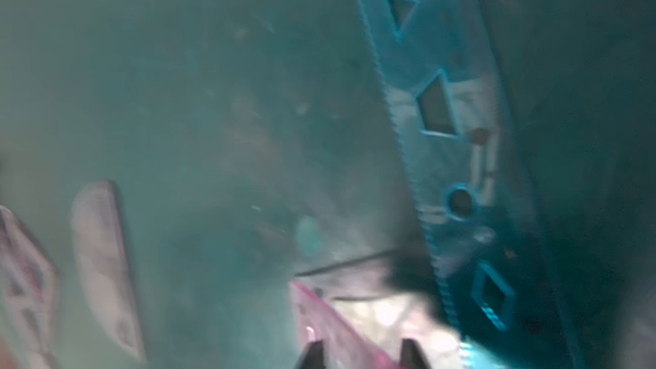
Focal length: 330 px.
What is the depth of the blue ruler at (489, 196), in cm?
9.1
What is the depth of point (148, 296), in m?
0.191
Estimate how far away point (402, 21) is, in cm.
9.7
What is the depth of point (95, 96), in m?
0.184
